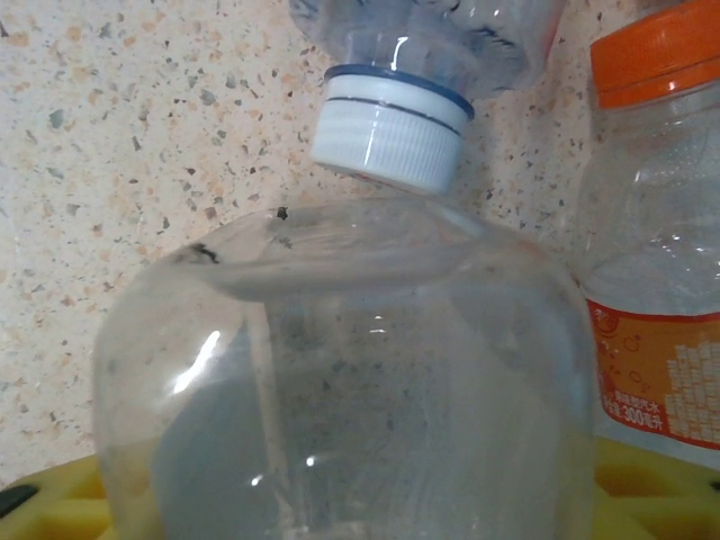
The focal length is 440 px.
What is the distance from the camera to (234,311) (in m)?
0.122

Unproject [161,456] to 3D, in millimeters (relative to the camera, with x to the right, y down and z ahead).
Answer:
(-32, 29, 71)

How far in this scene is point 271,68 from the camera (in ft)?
0.372

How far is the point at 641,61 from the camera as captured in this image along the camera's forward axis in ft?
0.328

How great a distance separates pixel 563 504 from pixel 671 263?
0.240ft

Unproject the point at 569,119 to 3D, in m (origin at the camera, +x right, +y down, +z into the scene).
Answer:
(0.066, -0.049, 0.139)

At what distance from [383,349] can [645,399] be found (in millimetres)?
76

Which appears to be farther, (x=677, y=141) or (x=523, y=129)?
(x=523, y=129)

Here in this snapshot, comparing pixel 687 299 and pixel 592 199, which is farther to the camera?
pixel 592 199

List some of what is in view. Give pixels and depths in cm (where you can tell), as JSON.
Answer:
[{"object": "clear empty bottle", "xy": [350, 384]}, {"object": "orange-capped bottle", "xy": [658, 225], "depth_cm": 10.8}]

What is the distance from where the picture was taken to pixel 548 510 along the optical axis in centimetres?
7.0

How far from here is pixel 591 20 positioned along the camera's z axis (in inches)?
5.27

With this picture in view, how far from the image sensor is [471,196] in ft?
0.446

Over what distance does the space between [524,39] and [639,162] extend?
5.1cm

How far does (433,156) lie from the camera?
85mm

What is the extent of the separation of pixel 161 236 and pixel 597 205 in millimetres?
122

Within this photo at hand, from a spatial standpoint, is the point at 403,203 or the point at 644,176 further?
the point at 403,203

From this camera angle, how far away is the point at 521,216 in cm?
14.2
